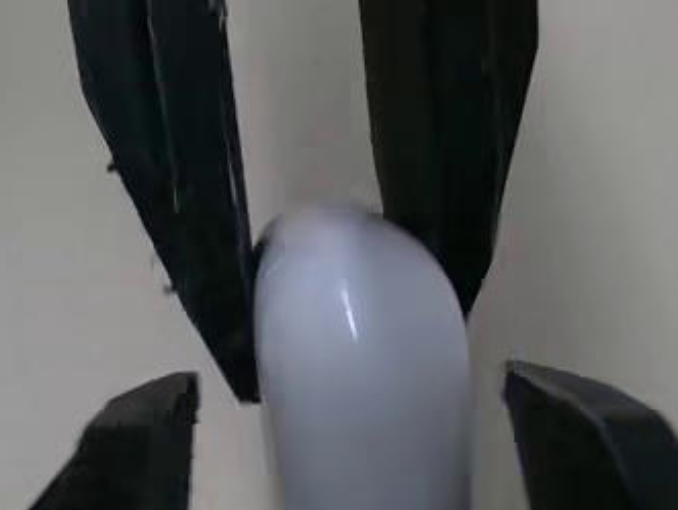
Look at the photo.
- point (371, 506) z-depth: 0.083 m
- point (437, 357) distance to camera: 0.085 m
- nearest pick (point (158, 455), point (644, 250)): Point (158, 455)
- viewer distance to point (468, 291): 0.097 m
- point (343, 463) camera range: 0.082 m
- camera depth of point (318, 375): 0.082 m
